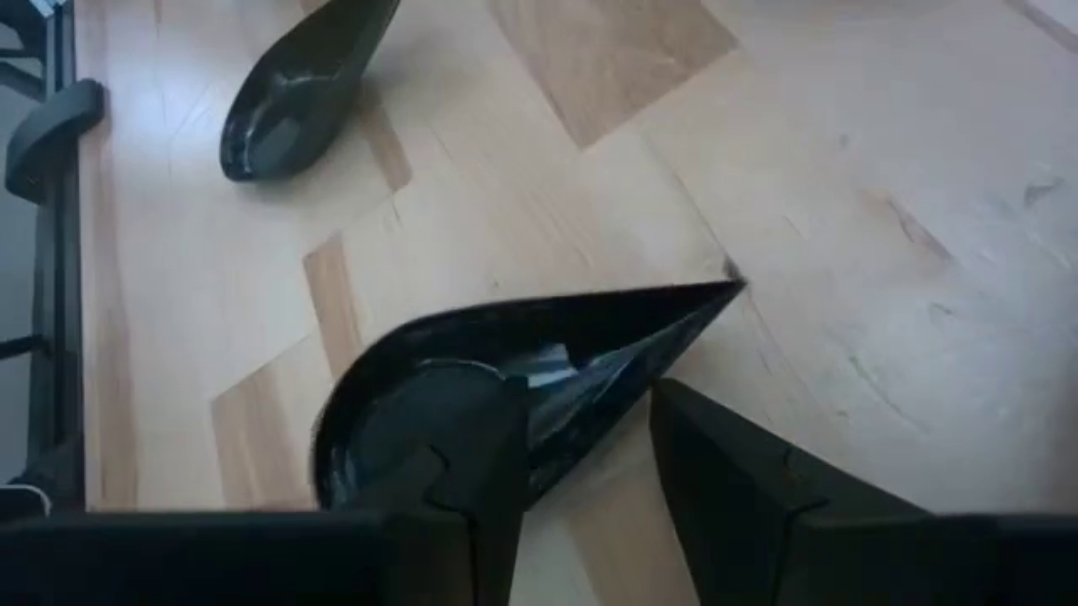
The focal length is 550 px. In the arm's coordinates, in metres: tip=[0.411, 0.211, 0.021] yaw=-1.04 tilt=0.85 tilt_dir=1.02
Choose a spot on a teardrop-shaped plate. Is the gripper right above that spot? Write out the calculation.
Teardrop-shaped plate: at (581, 347)
Spot straight below the gripper: (591, 398)
Offset right in the image ≈ 0.001 m
Offset up in the image ≈ 0.009 m
Image right, in the arm's axes = (cos(yaw), sin(yaw)) = (cos(-1.04), sin(-1.04)) = (0.506, -0.862)
Image up, in the arm's axes = (-sin(yaw), cos(yaw)) = (0.862, 0.506)
Move = offset right × image right + offset up × image up = 0.001 × (0.506, -0.862) + 0.009 × (0.862, 0.506) = (0.008, 0.004) m
Target = tip + move = (0.411, 0.211) + (0.008, 0.004) = (0.419, 0.215) m
Length of the move = √(0.008² + 0.004²) = 0.009 m
Lined up (within 0.02 m)? 0.009 < 0.02, so yes
